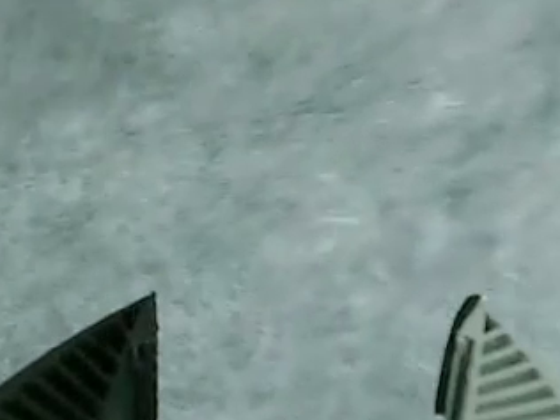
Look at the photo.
### Depth of the point at (443, 123) from the viewer, in mm? Tell me briefly.
Close to 206mm.

### depth from camera for the point at (388, 412)
Use mm. Tell me briefly.
The camera is 226mm from the point at (388, 412).

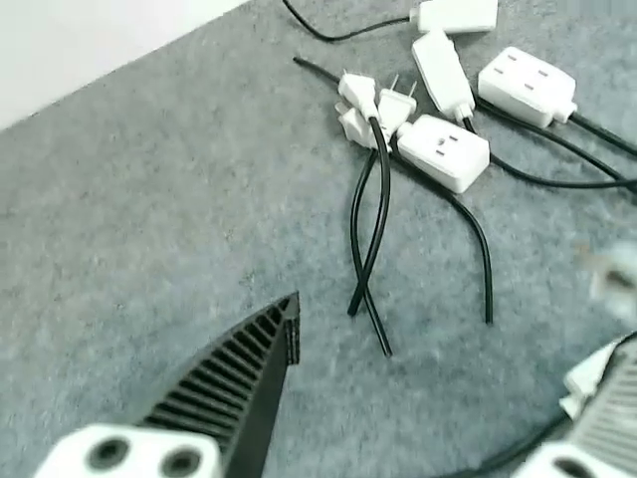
### Depth of the point at (614, 120) from the viewer, in mm? Tell me briefly.
Close to 253mm.

### depth from camera for the point at (373, 343)
Use mm. Tell me briefly.
The camera is 244mm from the point at (373, 343).

